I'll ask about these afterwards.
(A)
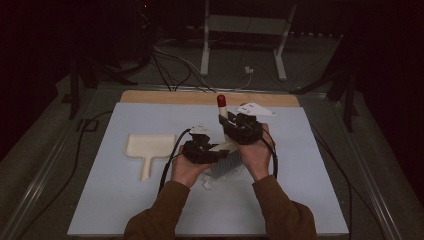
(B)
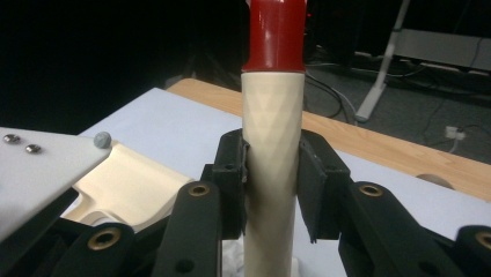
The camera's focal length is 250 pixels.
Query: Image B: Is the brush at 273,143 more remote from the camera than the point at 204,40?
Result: no
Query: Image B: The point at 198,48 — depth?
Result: Its depth is about 1.50 meters.
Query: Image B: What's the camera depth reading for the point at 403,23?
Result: Depth: 1.35 meters.
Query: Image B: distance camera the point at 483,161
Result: Somewhere near 1.15 meters.
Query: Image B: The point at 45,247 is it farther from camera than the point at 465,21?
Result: no
